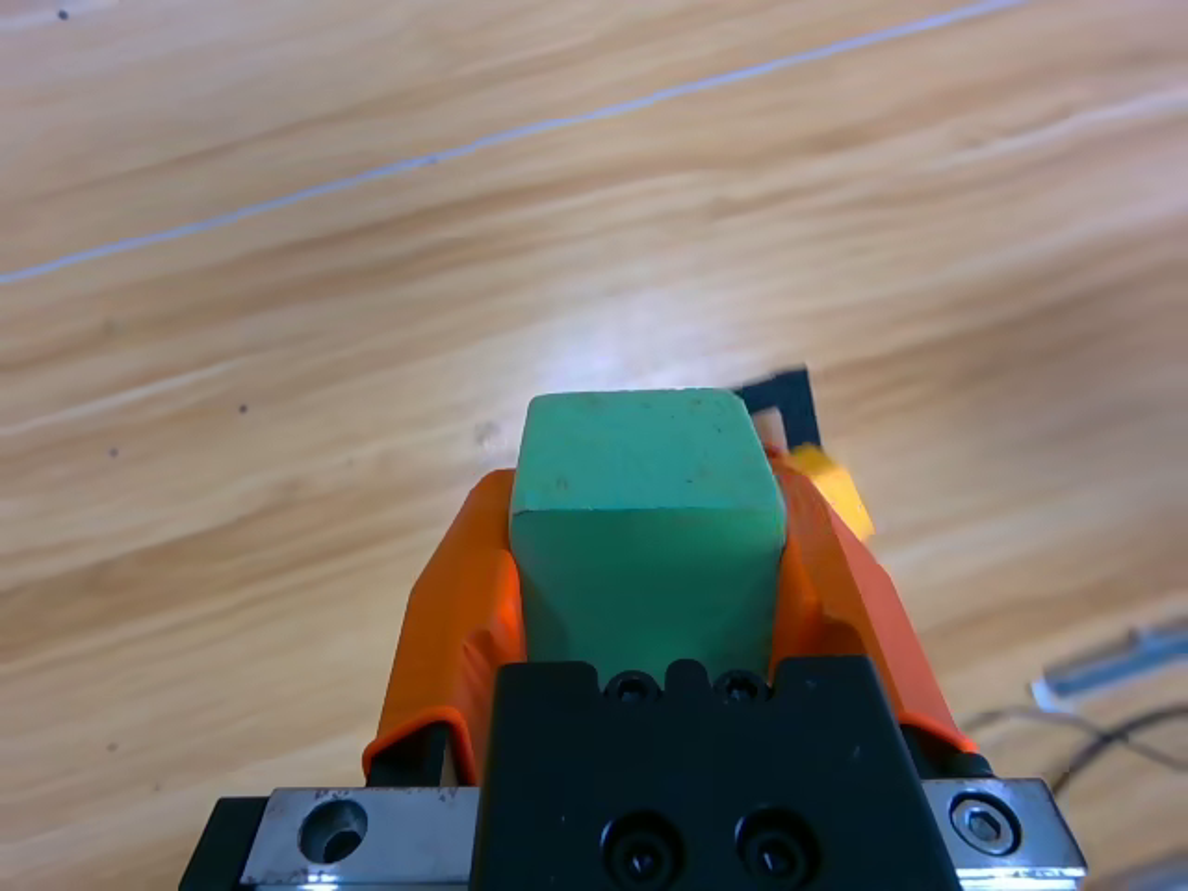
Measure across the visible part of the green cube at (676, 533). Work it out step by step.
Physical span ≈ 4.1 cm
Opposite edges: (511, 540), (785, 530)
Span in the image = √((785 - 511)² + (540 - 530)²) = 274 px
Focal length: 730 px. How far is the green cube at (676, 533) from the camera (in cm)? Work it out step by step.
Depth = focal length · physical span / span in the image = 730 · 4.1 / 274 = 10.9 cm
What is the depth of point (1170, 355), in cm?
43.3
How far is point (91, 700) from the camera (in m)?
0.39
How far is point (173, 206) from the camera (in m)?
0.34
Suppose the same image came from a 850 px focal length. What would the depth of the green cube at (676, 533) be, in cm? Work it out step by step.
Depth = focal length · physical span / span in the image = 850 · 4.1 / 274 = 12.7 cm
